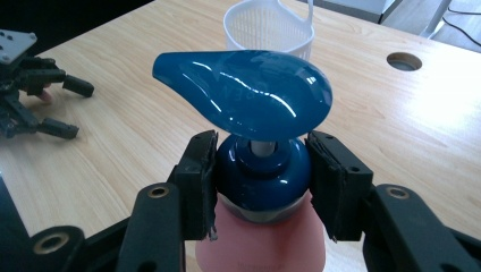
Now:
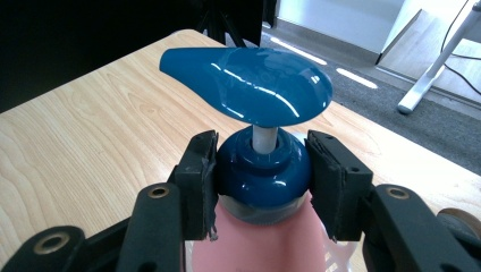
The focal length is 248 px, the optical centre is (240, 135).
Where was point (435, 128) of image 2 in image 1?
hidden
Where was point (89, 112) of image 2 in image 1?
[148, 26]
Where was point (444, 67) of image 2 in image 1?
[443, 23]
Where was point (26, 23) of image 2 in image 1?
out of view
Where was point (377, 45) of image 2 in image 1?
[377, 7]
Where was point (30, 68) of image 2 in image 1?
[78, 31]
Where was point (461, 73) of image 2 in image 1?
[461, 27]
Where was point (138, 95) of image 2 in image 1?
[181, 15]
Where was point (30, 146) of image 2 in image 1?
[113, 45]
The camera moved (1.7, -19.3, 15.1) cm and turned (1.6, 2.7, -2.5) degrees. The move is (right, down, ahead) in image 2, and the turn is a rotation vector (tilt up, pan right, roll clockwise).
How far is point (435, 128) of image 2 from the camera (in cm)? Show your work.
Same point in image 1: hidden, so can't triangulate
Estimated depth ~ 115.2 cm
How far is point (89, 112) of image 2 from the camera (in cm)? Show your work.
Same point in image 1: (148, 26)
Lens distortion: small
With the camera's turn undone = (148, 26) rotated by (-1.6, -2.7, 2.5) degrees = (140, 28)
Disparity in y = 28 - 112 = -84 px
Pixels from centre = 28 - 135 = -107 px
Depth = (focal length * move down - pixels from centre * move ahead) / disparity = (248 * (-19.3) - (-107) * 15.1) / (-84) = (-4786.4 - (-1615.7)) / (-84) = -3170.7 / (-84) = 37.7 cm
